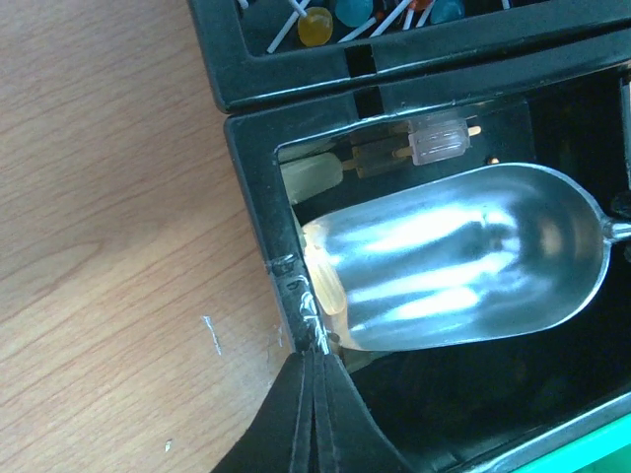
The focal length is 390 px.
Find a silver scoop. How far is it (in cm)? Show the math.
Position in the image: (494, 251)
Edge pixels: (450, 178), (494, 338)
Apparent size = sqrt((494 - 450)^2 + (338 - 178)^2) = 166 px
Real size: about 5.7 cm
Depth = focal length * real size / apparent size = 390 * 5.7 / 166 = 13.4 cm
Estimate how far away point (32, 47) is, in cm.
13.9
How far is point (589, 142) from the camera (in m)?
0.167
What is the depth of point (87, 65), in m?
0.144
